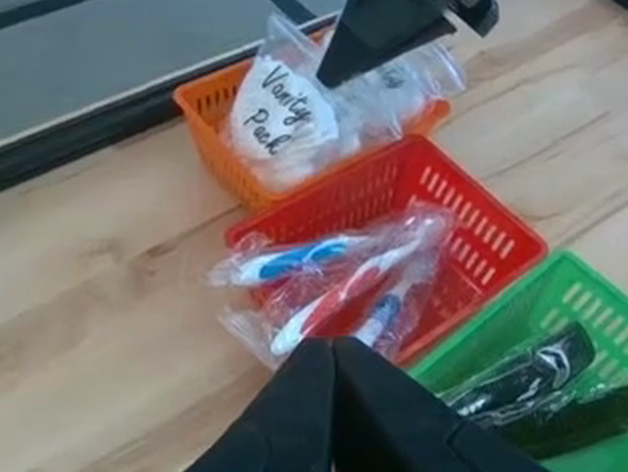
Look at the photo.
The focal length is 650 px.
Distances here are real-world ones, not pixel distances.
Q: What's the spatial distance between the spot at 346,304 and the spot at 410,217?
A: 8.3 centimetres.
Q: From the camera, how far is the spot at 346,304?
A: 34.1 centimetres.
Q: distance from camera to the spot at 470,362?
A: 36.0 centimetres.
Q: From where this photo was taken, how far away is the spot at 410,217?
A: 39.7 centimetres.
Q: What distance is the spot at 45,43 from the camera at?
A: 191.8 centimetres.
Q: please estimate depth for the spot at 287,440
A: 6.8 centimetres.
Q: Checking: how far is the spot at 470,362 from the spot at 45,43?
A: 190.9 centimetres.
Q: What's the distance between the spot at 287,440 and the spot at 1,368?
A: 33.6 centimetres.
